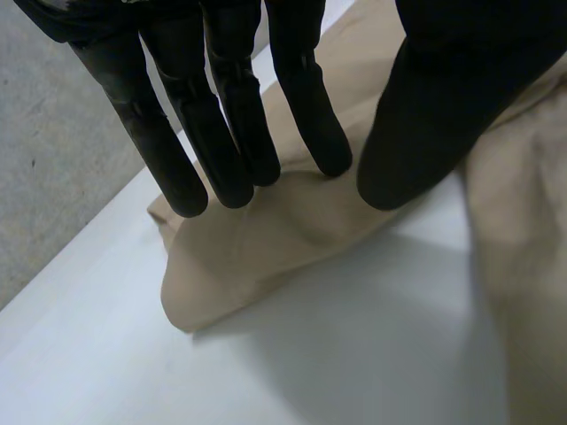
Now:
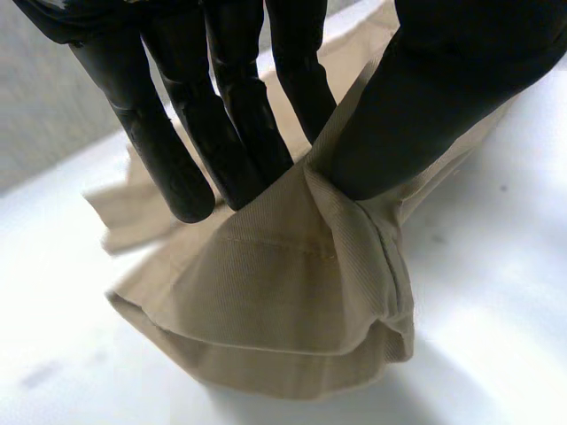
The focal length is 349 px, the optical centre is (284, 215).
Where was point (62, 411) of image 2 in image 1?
out of view
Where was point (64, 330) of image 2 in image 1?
out of view
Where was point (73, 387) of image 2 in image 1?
out of view
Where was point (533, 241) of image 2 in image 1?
out of view
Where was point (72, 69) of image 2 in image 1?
[15, 137]
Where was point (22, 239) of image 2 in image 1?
out of view
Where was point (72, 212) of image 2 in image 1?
[85, 367]
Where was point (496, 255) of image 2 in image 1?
out of view
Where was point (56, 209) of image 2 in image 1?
[49, 365]
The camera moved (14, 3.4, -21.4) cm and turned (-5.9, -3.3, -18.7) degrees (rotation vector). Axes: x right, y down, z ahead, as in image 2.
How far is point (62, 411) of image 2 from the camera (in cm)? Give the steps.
Same point in image 1: out of view, so can't triangulate
Depth ≈ 20.8 cm
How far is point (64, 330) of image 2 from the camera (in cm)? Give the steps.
Same point in image 1: out of view, so can't triangulate
Depth ≈ 26.6 cm
